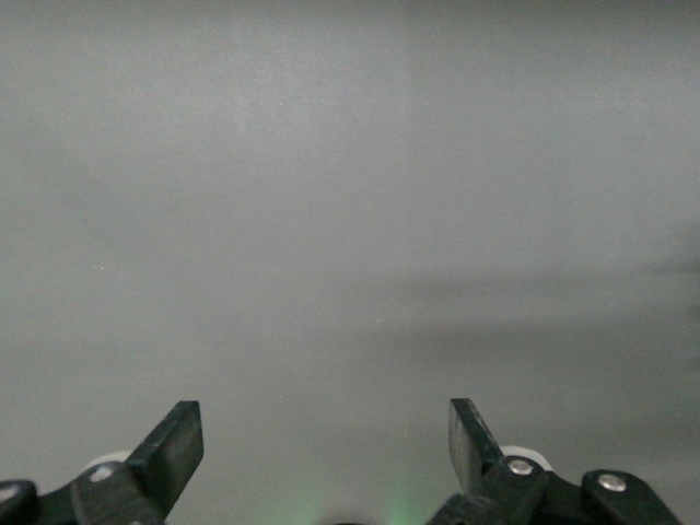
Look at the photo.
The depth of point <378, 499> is 66.0cm.
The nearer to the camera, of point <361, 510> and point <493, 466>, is point <493, 466>.
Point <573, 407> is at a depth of 61.8cm.
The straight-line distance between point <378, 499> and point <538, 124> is 59.2cm.
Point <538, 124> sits 53.2cm from the camera.
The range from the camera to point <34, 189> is 56.3cm.
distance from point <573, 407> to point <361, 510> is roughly 36.1cm
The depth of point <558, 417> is 62.2cm.
